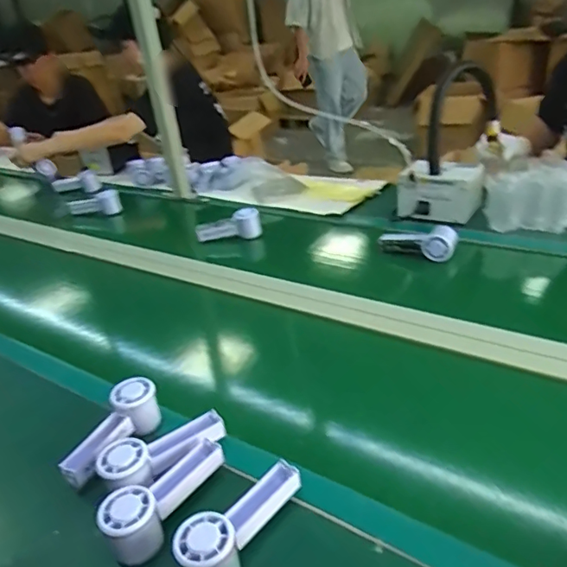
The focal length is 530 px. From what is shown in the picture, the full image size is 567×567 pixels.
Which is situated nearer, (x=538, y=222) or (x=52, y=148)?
(x=538, y=222)

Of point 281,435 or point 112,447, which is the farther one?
point 281,435

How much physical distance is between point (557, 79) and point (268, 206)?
33.78 inches

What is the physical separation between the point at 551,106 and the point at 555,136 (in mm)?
128

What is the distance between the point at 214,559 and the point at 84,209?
1.355 metres

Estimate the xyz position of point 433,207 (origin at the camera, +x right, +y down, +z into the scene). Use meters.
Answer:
(0.357, -0.180, 1.253)

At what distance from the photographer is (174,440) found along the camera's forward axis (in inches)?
25.62

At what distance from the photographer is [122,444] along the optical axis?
24.75 inches

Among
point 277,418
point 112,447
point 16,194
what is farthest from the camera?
point 16,194

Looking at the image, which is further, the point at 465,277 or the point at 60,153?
the point at 60,153

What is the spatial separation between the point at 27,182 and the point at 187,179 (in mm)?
1003

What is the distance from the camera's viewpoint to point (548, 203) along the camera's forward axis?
112.2 centimetres

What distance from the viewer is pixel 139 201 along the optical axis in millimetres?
1826

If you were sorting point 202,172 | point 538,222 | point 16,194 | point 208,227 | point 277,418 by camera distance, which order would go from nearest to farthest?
point 538,222 < point 208,227 < point 277,418 < point 202,172 < point 16,194

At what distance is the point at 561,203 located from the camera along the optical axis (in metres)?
1.106

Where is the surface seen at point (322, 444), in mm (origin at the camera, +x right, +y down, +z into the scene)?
(110, 450, 1470)

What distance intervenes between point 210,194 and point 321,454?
33.65 inches

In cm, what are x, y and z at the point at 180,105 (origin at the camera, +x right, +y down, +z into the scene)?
(-39.3, -67.8, 200.1)

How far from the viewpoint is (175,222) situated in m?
1.875

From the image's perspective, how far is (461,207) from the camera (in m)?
1.243

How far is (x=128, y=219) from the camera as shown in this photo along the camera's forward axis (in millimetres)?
1887

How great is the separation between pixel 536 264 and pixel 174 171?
3.539 feet

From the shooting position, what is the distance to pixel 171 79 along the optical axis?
1846mm
